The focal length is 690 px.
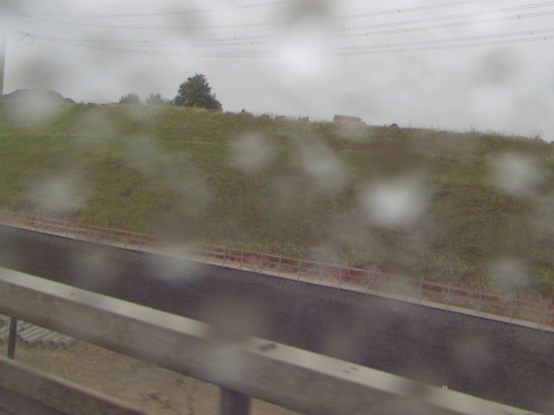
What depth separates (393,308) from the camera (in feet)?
136

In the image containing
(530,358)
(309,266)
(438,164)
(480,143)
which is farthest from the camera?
(480,143)

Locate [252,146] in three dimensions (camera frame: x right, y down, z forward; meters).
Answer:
(-2.43, -6.01, 70.80)

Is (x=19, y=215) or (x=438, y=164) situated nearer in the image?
(x=438, y=164)

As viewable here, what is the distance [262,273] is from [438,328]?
1388cm

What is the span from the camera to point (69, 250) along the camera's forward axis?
205ft

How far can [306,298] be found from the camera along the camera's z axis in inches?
1789

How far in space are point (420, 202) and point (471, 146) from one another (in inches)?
475

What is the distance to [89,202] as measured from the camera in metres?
70.9

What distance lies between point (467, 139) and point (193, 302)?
28872mm

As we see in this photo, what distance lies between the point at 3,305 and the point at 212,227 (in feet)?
58.6

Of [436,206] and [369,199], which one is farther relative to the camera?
[369,199]

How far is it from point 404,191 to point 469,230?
800 cm

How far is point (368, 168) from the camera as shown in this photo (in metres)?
58.7

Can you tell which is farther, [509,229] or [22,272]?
[22,272]

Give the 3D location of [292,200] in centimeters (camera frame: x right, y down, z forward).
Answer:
(140, -57, 5793)

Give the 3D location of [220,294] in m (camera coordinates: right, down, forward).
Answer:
(-3.98, 6.06, 50.09)

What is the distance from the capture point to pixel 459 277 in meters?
42.9

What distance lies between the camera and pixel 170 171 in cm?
7192

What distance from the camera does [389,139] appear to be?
219 feet

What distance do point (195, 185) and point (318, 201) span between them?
15095mm

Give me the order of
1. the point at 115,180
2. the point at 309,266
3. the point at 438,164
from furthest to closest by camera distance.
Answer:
the point at 115,180
the point at 438,164
the point at 309,266

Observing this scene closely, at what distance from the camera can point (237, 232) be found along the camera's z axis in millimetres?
56226
